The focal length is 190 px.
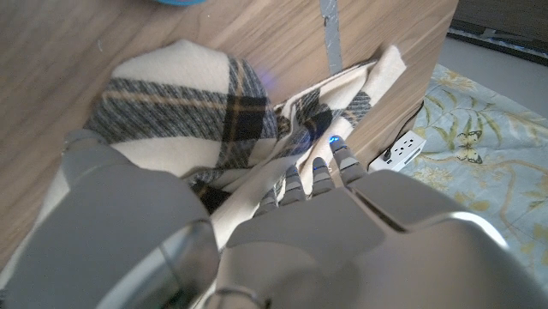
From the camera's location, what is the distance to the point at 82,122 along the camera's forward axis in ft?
0.44

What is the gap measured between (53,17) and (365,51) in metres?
0.27

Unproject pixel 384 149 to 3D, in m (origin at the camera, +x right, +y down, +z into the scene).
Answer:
(0.296, -0.022, 0.493)

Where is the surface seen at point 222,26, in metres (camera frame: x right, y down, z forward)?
(-0.036, -0.091, 0.143)

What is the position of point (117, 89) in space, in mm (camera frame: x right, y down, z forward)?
(-88, -37, 110)

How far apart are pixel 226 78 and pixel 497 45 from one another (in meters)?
1.80

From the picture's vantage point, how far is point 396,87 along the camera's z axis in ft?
1.08

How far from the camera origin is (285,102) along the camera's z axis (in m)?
0.22

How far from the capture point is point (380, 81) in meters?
0.25

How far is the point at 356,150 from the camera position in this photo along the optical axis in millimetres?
408

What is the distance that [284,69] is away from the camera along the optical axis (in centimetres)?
19.3

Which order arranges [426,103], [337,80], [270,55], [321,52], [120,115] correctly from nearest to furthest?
[120,115] < [270,55] < [321,52] < [337,80] < [426,103]

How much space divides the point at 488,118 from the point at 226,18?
0.67 metres

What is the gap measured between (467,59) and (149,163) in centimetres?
182.3

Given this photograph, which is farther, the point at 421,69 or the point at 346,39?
the point at 421,69

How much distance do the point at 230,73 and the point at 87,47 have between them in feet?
0.28

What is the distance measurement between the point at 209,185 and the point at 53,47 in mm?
124

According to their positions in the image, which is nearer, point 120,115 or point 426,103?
point 120,115

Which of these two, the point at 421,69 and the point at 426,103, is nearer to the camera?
the point at 421,69

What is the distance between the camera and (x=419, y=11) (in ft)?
0.79

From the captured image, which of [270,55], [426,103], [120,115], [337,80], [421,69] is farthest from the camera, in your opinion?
[426,103]

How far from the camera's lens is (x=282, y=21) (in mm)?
163

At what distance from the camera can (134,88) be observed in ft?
0.37
